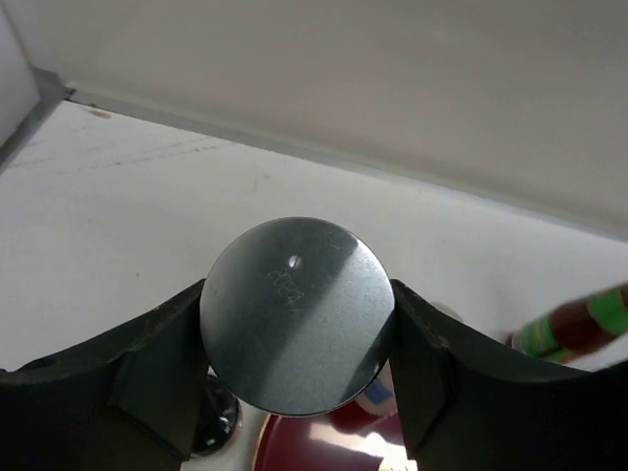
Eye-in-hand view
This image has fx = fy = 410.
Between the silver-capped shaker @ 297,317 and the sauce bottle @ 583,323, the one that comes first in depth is the silver-capped shaker.
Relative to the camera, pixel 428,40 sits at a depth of 43.7 cm.
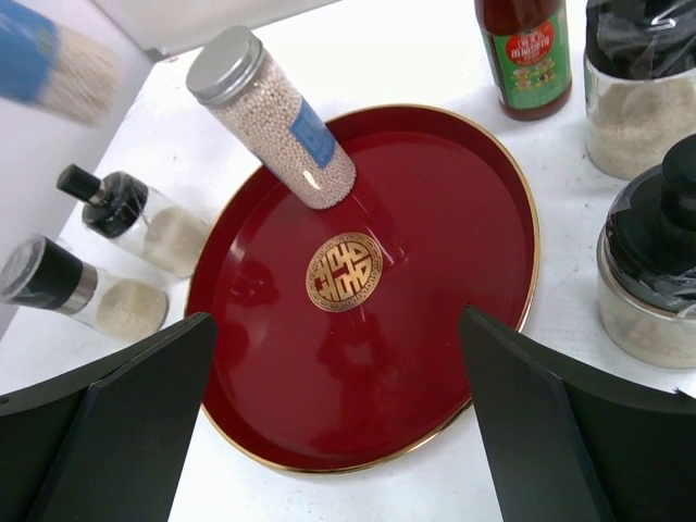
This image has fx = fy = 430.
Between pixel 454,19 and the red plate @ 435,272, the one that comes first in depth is the red plate @ 435,272.
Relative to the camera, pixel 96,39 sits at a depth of 73.1 cm.
